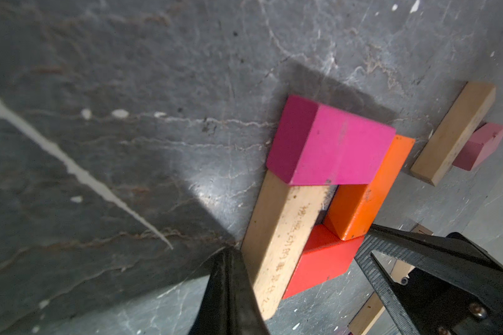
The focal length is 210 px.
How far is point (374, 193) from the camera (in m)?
0.113
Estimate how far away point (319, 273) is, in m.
0.115
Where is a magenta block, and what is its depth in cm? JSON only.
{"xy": [330, 146], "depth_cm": 7.6}
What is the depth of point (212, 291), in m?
0.069
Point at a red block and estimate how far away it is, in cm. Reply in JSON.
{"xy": [328, 253], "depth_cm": 11.2}
